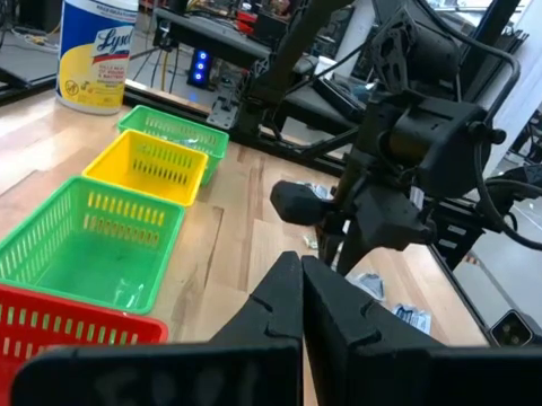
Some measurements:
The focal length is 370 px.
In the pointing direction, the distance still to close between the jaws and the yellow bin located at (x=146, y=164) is 394 millimetres.
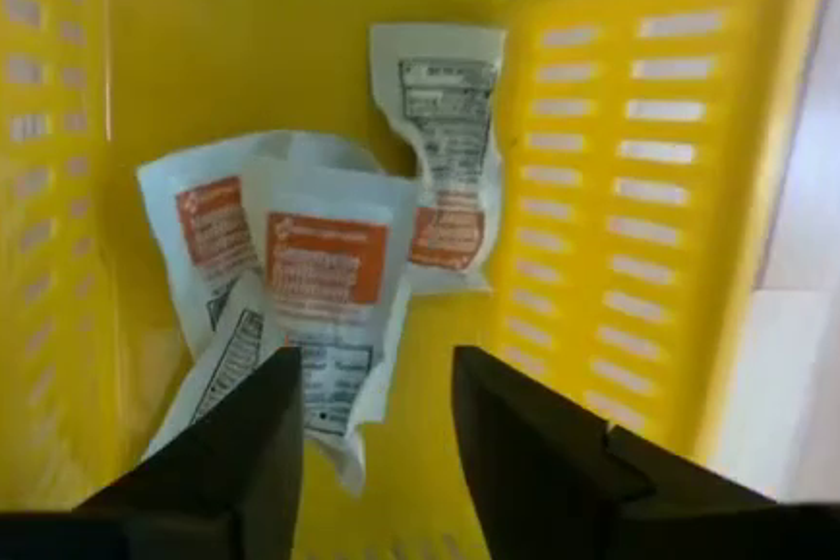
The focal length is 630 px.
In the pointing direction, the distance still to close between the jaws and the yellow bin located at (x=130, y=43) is 27 millimetres.
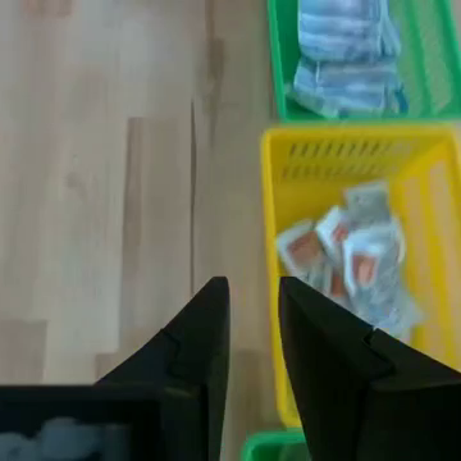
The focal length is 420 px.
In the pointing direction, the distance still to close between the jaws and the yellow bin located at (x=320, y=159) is 158 millimetres.
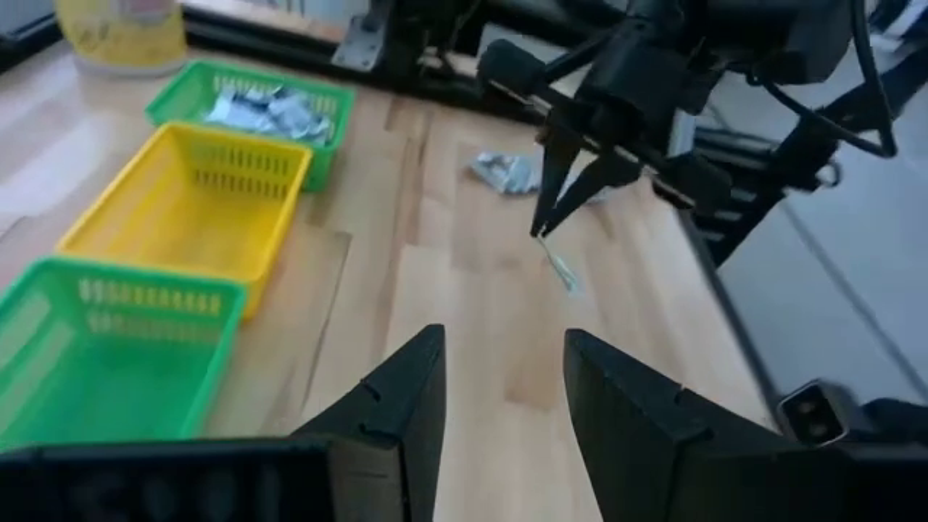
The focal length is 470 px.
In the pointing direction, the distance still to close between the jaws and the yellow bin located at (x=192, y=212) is 275 millimetres.
